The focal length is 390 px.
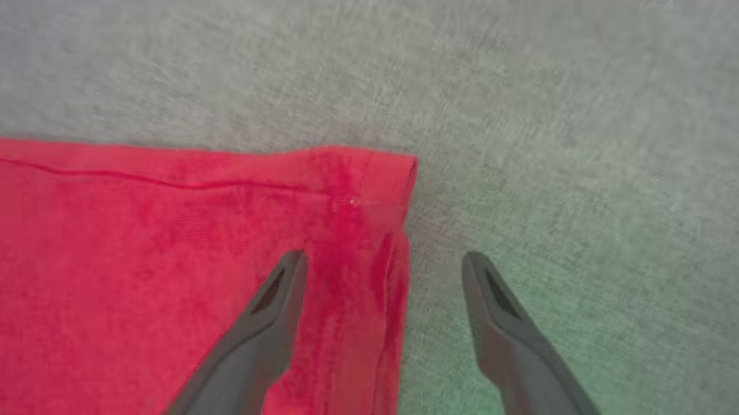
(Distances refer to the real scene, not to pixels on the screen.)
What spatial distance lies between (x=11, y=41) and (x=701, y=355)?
0.796 ft

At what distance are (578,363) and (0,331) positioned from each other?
0.554ft

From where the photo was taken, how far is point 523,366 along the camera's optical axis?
0.075 m

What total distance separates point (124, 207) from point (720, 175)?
0.180 meters

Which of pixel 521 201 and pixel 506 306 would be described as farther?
pixel 521 201

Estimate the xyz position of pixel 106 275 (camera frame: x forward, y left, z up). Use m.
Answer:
(0.115, 0.076, -0.020)

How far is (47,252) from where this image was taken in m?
0.117

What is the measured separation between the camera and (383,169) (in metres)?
0.113

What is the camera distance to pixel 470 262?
102mm

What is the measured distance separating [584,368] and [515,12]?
111 millimetres

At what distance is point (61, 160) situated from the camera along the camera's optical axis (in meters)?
0.120

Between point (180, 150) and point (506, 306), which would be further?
point (180, 150)

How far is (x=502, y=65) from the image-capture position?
0.395 feet

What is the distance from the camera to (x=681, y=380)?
111 mm

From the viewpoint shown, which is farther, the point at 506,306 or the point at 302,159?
the point at 302,159

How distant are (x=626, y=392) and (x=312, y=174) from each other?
11.0 cm

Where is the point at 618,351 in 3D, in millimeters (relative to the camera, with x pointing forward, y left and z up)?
(112, -72, -42)

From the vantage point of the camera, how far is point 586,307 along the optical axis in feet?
0.371

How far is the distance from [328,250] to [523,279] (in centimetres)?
5.7

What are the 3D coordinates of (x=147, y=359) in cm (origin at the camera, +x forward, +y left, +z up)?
(11.3, 6.3, -4.3)

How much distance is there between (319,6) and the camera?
0.125 metres
